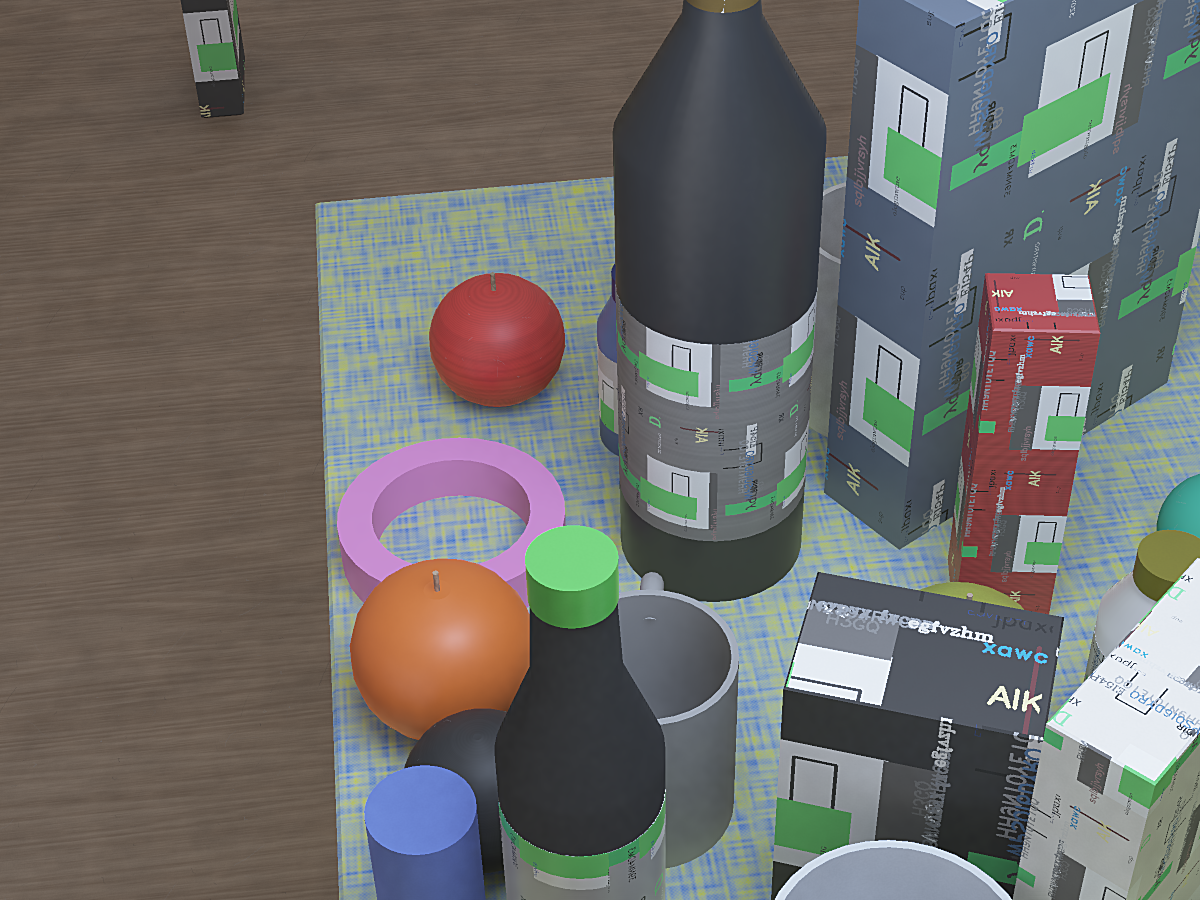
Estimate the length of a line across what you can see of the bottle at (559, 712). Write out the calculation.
Actual span ≈ 5.0 cm
Edges: (506, 714), (651, 711)
Span in the image = √((651 - 506)² + (714 - 711)²) = 145 px
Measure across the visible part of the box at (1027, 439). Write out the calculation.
Actual span ≈ 5.2 cm
Edges: (964, 431), (1079, 446)
Span in the image = √((1079 - 964)² + (446 - 431)²) = 116 px
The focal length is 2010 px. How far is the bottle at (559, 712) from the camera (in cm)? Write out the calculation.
Depth = focal length · actual span / span in the image = 2010 · 5.0 / 145 = 69.3 cm
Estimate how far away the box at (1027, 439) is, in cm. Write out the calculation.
Depth = focal length · actual span / span in the image = 2010 · 5.2 / 116 = 90.1 cm
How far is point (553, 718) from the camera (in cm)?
67.2
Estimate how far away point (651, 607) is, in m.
0.83
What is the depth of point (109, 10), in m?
2.65
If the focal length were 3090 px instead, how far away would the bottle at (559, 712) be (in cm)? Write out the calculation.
Depth = focal length · actual span / span in the image = 3090 · 5.0 / 145 = 106.6 cm
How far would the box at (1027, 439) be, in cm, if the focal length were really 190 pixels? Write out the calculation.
Depth = focal length · actual span / span in the image = 190 · 5.2 / 116 = 8.5 cm
